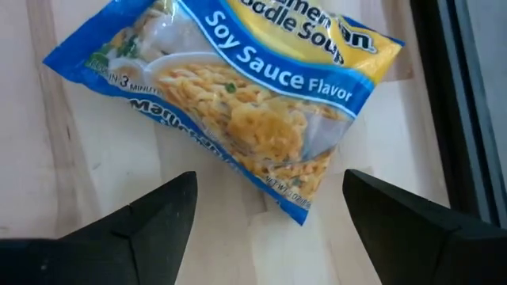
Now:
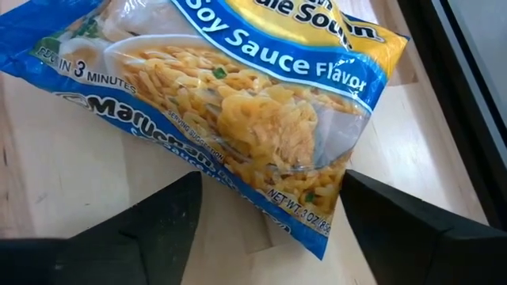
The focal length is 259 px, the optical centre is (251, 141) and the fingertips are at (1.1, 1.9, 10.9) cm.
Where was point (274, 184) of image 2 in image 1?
[269, 172]
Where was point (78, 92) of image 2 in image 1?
[123, 96]
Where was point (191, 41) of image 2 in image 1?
[209, 59]
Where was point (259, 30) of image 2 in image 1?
[265, 47]
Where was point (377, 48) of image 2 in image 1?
[368, 60]
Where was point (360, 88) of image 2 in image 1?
[346, 98]
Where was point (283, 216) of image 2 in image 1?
[274, 195]
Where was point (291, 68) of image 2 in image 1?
[288, 83]
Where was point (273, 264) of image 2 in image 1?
[267, 223]
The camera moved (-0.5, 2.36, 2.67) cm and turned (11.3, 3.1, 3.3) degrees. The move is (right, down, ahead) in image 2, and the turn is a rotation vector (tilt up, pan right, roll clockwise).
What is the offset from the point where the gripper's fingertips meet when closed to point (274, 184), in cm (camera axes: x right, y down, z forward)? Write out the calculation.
Same point in image 1: (269, 172)
Lens distortion: small
Corrected for the turn = (269, 172) rotated by (-11.3, -3.1, -3.3) degrees = (259, 225)
Shift in y = 225 - 184 = 41 px
Pixels from centre = 225 - 141 = 84 px
Depth = (focal length × move down - pixels from centre × move ahead) / shift = (259 × 2.36 - 84 × 2.67) / 41 = (611.24 - 224.28) / 41 = 386.96 / 41 = 9.4 cm
Right of the camera = (x - centre x) × depth / focal length = (274 - 251) × 9.4 / 259 = 0.8 cm
Down from the camera = (y - centre y) × depth / focal length = (184 - 141) × 9.4 / 259 = 1.6 cm
Offset = (right, down, depth) - fingertips = (0.8, 1.6, 9.4) - (1.1, 1.9, 10.9) = (-0.3, -0.3, -1.5) cm
Between the fingers? yes
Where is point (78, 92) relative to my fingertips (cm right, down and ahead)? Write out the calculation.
Same point in image 1: (123, 96)
Lens distortion: small
Corrected for the turn = (123, 96) rotated by (-11.3, -3.1, -3.3) degrees = (106, 155)
Shift in y = 155 - 92 = 63 px
Pixels from centre = 155 - 141 = 14 px
Depth = (focal length × move down - pixels from centre × move ahead) / shift = (259 × 2.36 - 14 × 2.67) / 63 = (611.24 - 37.38) / 63 = 573.86 / 63 = 9.1 cm
Right of the camera = (x - centre x) × depth / focal length = (78 - 251) × 9.1 / 259 = -6.1 cm
Down from the camera = (y - centre y) × depth / focal length = (92 - 141) × 9.1 / 259 = -1.7 cm
Offset = (right, down, depth) - fingertips = (-6.1, -1.7, 9.1) - (1.1, 1.9, 10.9) = (-7.2, -3.6, -1.8) cm
Between the fingers? no
